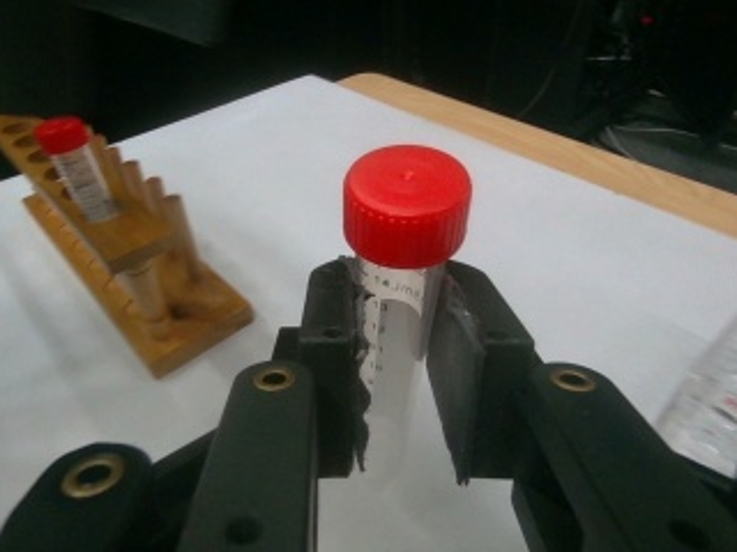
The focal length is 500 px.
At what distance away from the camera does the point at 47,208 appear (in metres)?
0.39

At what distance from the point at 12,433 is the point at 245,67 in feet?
3.77

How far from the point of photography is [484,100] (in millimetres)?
1560

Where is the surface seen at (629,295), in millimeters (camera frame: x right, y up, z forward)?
(160, -12, 315)

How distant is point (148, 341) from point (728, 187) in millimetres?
1773

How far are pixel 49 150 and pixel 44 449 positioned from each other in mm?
148

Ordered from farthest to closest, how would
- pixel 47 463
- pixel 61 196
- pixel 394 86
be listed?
pixel 394 86, pixel 61 196, pixel 47 463

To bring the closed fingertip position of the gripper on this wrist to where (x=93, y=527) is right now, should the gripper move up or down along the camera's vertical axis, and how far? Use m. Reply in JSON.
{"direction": "down", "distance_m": 0.017}

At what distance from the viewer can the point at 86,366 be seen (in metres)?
0.28

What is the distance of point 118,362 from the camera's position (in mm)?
284

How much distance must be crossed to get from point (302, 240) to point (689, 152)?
178.8 centimetres

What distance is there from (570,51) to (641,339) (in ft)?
4.51

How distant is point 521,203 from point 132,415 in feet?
1.01

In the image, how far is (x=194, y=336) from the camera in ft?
0.92

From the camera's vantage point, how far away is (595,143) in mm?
1771

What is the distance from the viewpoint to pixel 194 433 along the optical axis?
9.79 inches

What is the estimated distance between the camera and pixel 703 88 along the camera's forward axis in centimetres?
155.0

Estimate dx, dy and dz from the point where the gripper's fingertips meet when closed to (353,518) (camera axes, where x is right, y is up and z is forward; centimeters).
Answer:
(-1.0, -9.9, 10.3)

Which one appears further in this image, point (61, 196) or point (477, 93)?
point (477, 93)

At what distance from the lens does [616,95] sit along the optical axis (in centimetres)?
179.3

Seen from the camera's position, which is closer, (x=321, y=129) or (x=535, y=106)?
(x=321, y=129)

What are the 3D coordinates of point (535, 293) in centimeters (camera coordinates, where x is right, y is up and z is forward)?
(10.4, -1.1, 31.8)

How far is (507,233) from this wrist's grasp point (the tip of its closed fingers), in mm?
273

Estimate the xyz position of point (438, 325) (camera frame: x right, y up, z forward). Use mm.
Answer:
(12, -9, 88)

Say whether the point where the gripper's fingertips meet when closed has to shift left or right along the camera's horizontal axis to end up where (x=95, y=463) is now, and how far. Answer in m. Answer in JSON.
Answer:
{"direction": "left", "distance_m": 0.033}

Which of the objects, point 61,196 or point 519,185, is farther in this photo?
point 519,185

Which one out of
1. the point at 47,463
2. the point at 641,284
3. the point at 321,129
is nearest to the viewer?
the point at 47,463
